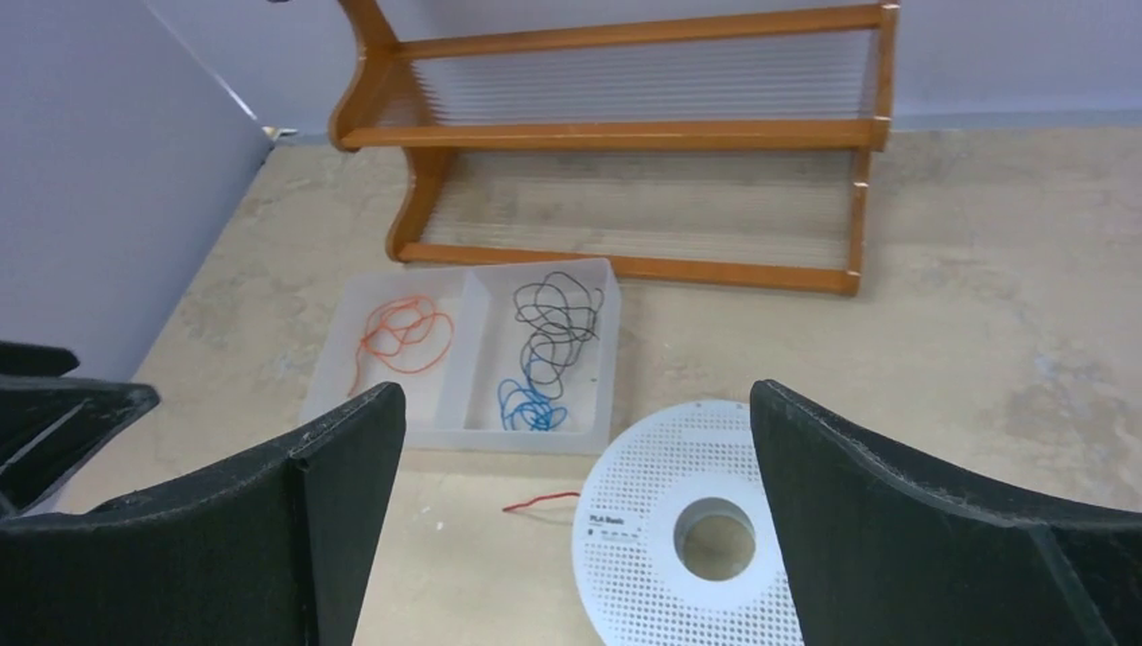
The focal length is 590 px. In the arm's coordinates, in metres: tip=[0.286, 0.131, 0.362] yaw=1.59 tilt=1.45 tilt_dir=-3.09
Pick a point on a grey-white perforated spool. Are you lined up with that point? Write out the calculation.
Grey-white perforated spool: at (679, 460)
Going straight down, the gripper lands at: (696, 574)
Offset right in the image ≈ -0.005 m
Offset up in the image ≈ 0.077 m
Image right, in the arm's axes = (cos(yaw), sin(yaw)) = (cos(1.59), sin(1.59)) = (-0.019, 1.000)
Image up, in the arm's axes = (-sin(yaw), cos(yaw)) = (-1.000, -0.019)
Move = offset right · image right + offset up · image up = -0.005 · (-0.019, 1.000) + 0.077 · (-1.000, -0.019) = (-0.077, -0.006) m
Target = tip + move = (0.286, 0.131) + (-0.077, -0.006) = (0.209, 0.125) m
Length of the move = √((-0.077)² + (-0.006)²) = 0.077 m
Lined up (within 0.02 m)? 0.077 ≥ 0.02, so no
